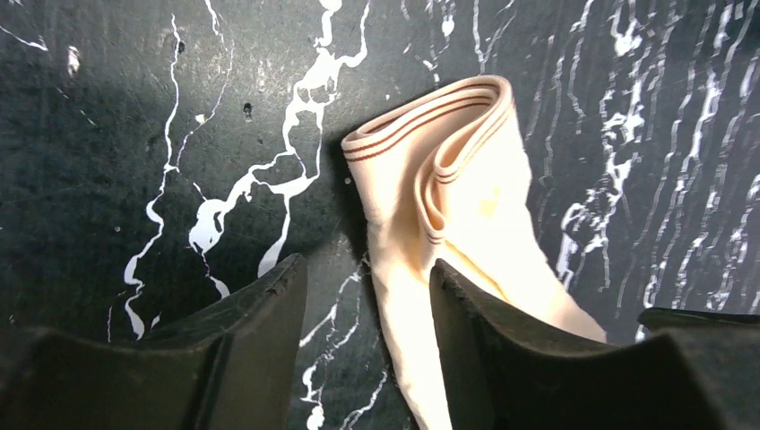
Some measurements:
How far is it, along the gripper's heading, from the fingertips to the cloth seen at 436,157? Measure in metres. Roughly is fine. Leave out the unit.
0.03
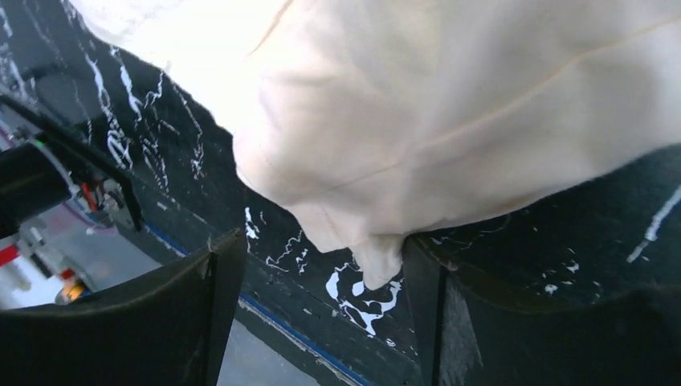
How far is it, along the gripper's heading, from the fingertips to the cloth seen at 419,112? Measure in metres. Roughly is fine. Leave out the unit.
0.01
